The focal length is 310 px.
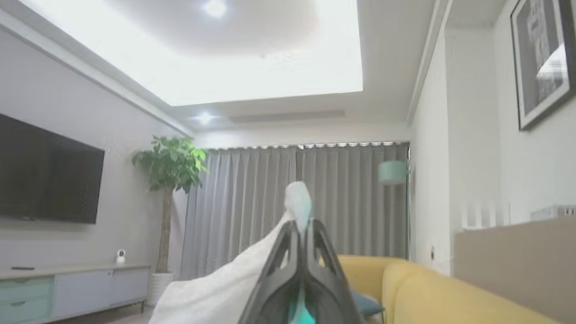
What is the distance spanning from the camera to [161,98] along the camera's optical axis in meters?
3.63

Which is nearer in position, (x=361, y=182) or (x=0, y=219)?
(x=0, y=219)

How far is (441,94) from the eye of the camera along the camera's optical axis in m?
2.01

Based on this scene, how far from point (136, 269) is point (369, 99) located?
9.851ft

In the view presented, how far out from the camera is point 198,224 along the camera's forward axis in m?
4.29

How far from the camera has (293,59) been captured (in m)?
2.96

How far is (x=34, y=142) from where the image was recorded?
7.896 feet

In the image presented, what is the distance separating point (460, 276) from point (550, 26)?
1.12m

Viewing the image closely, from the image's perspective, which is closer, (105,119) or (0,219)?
(0,219)

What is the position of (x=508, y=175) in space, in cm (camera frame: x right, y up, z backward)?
(117.3, -7.0, -156.5)

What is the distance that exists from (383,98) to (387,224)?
1.47 m

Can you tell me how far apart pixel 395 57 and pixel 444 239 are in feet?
5.52

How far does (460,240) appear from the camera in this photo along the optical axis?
1436mm

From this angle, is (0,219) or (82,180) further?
(82,180)

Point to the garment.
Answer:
[200, 323]

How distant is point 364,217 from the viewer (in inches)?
146.02

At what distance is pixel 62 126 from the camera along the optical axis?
2.74 meters

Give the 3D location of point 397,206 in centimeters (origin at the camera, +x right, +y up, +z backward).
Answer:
(134.3, -54.5, -363.9)
